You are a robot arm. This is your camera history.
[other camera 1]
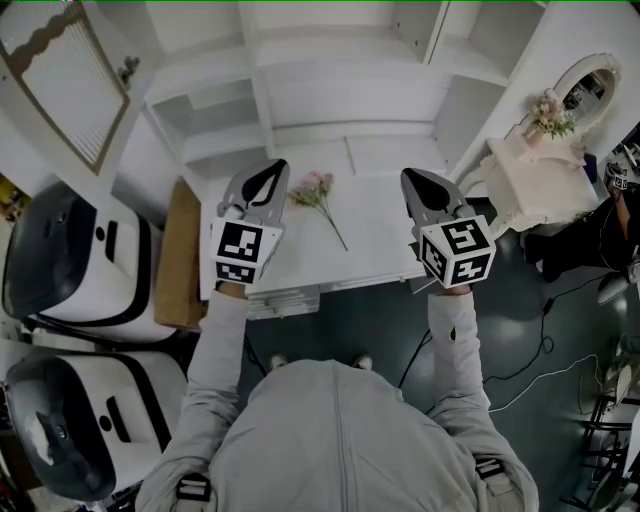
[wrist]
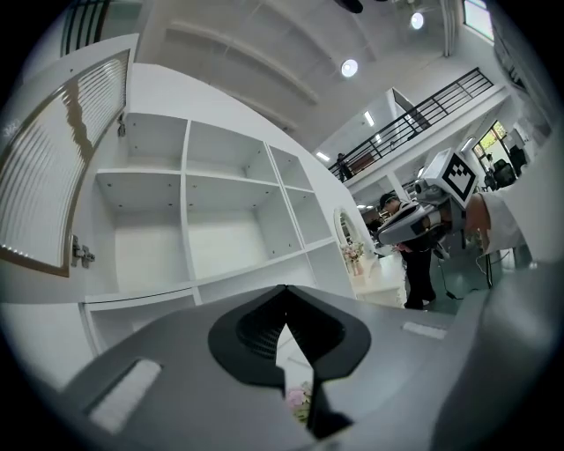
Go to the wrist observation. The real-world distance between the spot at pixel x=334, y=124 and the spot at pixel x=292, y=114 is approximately 1.58 m.
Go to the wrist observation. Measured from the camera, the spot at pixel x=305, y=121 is 4.24 m away.
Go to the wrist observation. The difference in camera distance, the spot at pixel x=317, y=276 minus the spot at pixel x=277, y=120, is -3.18 m.
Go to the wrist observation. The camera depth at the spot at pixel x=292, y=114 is 3.92 m.
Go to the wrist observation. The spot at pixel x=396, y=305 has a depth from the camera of 0.75 m.
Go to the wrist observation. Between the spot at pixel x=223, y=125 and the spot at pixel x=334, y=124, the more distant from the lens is the spot at pixel x=334, y=124.
